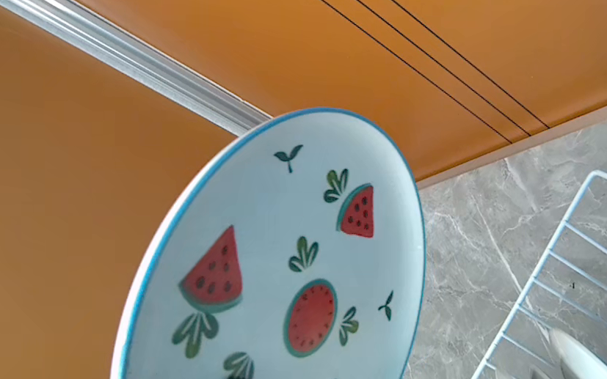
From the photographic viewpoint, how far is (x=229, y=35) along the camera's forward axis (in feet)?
2.47

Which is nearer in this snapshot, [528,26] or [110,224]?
[528,26]

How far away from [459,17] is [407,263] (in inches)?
13.02

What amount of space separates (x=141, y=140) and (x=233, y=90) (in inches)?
6.20

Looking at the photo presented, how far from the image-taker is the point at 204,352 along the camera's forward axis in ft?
0.78

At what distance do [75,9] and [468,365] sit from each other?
0.73m

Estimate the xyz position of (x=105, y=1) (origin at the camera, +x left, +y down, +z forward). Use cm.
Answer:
(27.4, -26.0, 79.4)

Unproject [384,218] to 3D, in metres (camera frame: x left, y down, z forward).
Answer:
(-0.053, 0.017, 0.317)

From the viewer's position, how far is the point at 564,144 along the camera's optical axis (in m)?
0.57

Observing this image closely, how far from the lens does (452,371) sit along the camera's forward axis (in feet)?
1.95

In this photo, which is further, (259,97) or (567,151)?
(259,97)

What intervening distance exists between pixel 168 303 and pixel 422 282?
0.18m

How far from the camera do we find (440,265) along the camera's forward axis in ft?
2.32

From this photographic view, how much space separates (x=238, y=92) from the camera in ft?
2.90

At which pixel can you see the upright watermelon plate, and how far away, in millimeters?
(265, 303), 261 millimeters

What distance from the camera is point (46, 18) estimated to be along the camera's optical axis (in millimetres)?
824

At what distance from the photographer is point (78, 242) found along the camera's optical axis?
2.622ft

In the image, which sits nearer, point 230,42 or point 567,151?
point 567,151
